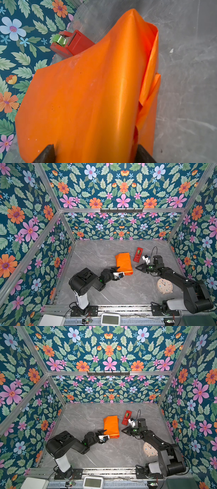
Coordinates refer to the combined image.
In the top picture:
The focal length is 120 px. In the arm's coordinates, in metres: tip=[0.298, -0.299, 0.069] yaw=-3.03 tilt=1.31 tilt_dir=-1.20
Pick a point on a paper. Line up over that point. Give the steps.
Paper: pixel (88, 87)
Going straight down, the gripper lands at: (94, 153)
Error right in the picture: about 0.011 m (measured in the arm's xy plane; from this camera angle, the point appears left of the landing spot)
Error up in the picture: about 0.046 m
Picture right, in the arm's axes = (cos(yaw), sin(yaw)) = (cos(-3.03), sin(-3.03)) = (-0.994, -0.111)
Picture up, in the arm's axes = (-sin(yaw), cos(yaw)) = (0.111, -0.994)
Move = error right * picture right + error up * picture up = 0.011 * (-0.994, -0.111) + 0.046 * (0.111, -0.994) = (-0.006, -0.047) m
Target = tip + move = (0.298, -0.299) + (-0.006, -0.047) = (0.292, -0.346) m
Length of the move = sqrt((-0.006)^2 + (-0.047)^2) = 0.047 m
Lined up before moving (within 0.02 m)? 0.047 >= 0.02, so no
